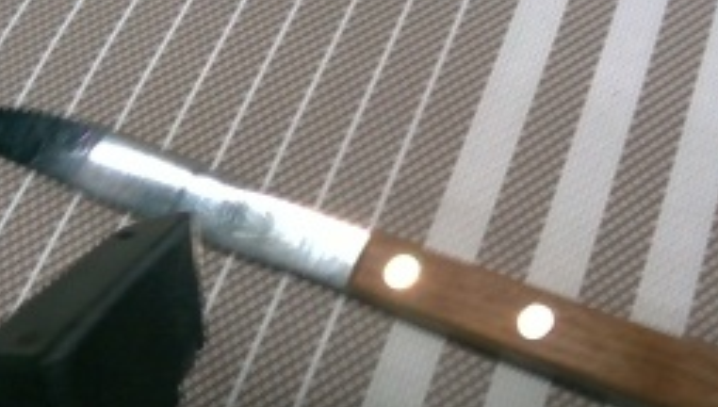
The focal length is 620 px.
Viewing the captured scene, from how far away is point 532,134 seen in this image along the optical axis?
13.6 cm

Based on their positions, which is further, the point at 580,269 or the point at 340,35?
the point at 340,35

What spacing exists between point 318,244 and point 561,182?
54mm

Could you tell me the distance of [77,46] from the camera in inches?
6.01

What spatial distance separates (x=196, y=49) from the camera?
0.150m

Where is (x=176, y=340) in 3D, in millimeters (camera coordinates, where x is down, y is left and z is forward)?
(18, 23, 82)

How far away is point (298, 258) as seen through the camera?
0.129m

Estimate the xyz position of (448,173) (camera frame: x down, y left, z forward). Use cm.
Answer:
(-0.7, -2.0, 13.5)

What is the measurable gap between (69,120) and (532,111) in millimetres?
106

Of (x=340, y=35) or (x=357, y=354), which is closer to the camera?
(x=357, y=354)

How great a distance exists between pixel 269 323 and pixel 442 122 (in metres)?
0.058

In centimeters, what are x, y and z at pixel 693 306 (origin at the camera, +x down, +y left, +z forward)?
(2.1, -6.9, 12.1)

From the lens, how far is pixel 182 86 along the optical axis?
0.483ft

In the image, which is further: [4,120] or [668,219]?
[4,120]

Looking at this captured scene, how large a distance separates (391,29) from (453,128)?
30mm

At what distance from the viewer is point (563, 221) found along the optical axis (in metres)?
0.129

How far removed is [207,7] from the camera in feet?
0.503

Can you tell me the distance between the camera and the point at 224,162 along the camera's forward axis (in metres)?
0.141

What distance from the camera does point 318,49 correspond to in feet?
0.483

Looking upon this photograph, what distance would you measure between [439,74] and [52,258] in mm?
95

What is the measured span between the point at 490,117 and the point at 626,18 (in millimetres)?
43
